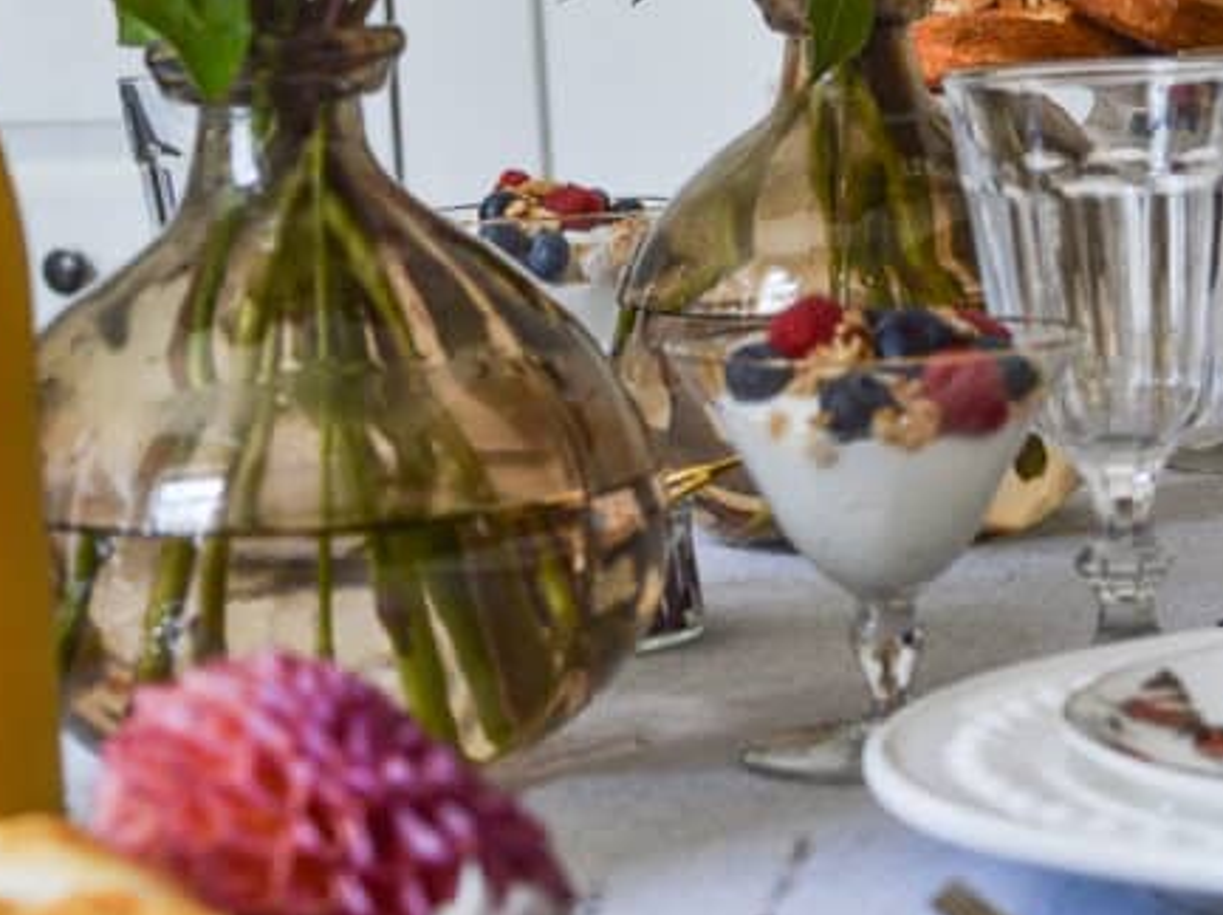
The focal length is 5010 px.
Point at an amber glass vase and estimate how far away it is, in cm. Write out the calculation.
Location: (337, 436)
Opposite edges: (159, 60), (569, 715)
Apparent size = √((569 - 159)² + (715 - 60)²) = 773 px
Physical size ≈ 20.1 cm
Depth = focal length · physical size / apparent size = 5010 · 20.1 / 773 = 130.3 cm
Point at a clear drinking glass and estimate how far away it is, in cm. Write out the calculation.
Location: (1119, 266)
Opposite edges: (1100, 63), (1142, 631)
Apparent size = √((1142 - 1100)² + (631 - 63)²) = 570 px
Physical size ≈ 16.4 cm
Depth = focal length · physical size / apparent size = 5010 · 16.4 / 570 = 144.1 cm
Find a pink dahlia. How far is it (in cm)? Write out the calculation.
Location: (314, 820)
Opposite edges: (117, 735), (569, 902)
Apparent size = √((569 - 117)² + (902 - 735)²) = 482 px
Physical size ≈ 10.0 cm
Depth = focal length · physical size / apparent size = 5010 · 10.0 / 482 = 103.9 cm
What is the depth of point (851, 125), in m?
1.660
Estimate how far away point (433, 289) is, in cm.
132.6
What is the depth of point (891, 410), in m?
1.328
